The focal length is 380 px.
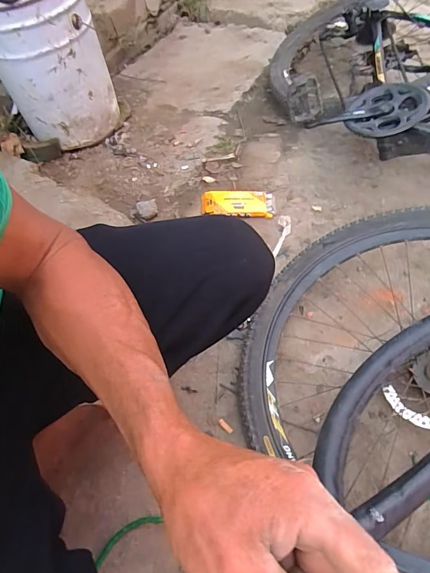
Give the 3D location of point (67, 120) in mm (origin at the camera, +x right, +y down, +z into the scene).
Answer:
(-408, -459, 1046)

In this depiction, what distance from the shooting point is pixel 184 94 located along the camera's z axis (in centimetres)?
129.7

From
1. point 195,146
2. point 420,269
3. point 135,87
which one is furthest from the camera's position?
point 135,87

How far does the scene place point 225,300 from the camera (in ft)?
1.290

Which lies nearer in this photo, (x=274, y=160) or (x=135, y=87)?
(x=274, y=160)

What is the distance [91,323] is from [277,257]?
0.659 meters

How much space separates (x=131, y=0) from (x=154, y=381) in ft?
5.478

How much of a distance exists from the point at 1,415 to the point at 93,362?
0.224 metres

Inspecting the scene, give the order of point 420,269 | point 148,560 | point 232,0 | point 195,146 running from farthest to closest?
point 232,0 > point 195,146 > point 420,269 > point 148,560

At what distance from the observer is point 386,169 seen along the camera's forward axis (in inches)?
41.67

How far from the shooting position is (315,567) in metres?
0.195

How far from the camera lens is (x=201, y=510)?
0.189 metres

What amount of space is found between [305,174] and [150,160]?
1.448ft

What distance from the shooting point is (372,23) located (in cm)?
114.4

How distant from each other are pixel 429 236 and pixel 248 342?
39.5 centimetres

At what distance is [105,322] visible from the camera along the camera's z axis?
0.952 ft

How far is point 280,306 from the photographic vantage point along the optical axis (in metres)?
0.731

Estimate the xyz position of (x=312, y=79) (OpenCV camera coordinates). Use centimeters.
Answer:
(21.6, -45.6, 84.3)

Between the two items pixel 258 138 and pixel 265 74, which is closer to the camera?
pixel 258 138

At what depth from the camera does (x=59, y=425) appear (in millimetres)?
683

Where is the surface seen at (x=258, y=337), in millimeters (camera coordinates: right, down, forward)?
(81, 96, 706)

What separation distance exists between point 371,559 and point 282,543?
1.60 inches
